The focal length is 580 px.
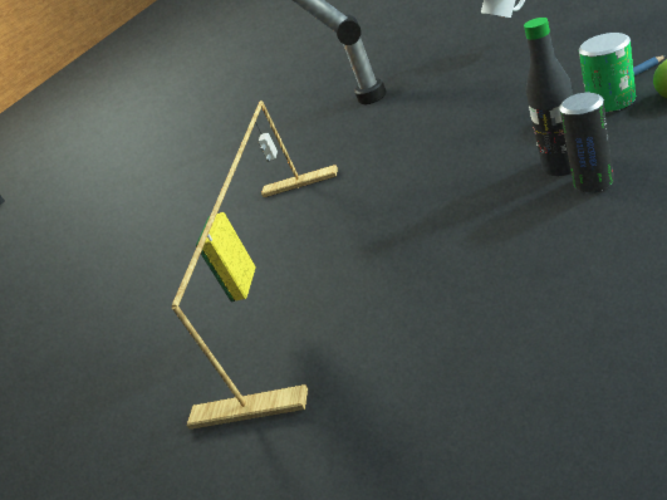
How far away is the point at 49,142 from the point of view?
2167 mm

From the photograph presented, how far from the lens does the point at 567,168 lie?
0.856 meters

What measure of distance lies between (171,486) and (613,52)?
0.871m

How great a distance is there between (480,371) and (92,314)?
0.729 meters

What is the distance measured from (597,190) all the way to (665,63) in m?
0.267

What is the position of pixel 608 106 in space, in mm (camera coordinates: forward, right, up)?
(934, 449, 235)

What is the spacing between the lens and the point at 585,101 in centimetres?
74.5

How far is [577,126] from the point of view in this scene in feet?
2.453

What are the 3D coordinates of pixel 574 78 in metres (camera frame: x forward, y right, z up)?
(1.074, 0.455, 0.323)

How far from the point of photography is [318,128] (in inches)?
52.45

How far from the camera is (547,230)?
78.7 centimetres

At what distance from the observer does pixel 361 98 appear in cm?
132.9

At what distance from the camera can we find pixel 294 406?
701mm

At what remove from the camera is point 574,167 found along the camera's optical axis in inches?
31.40

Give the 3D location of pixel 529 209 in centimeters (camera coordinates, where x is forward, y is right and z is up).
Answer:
(83.4, 28.3, 6.0)
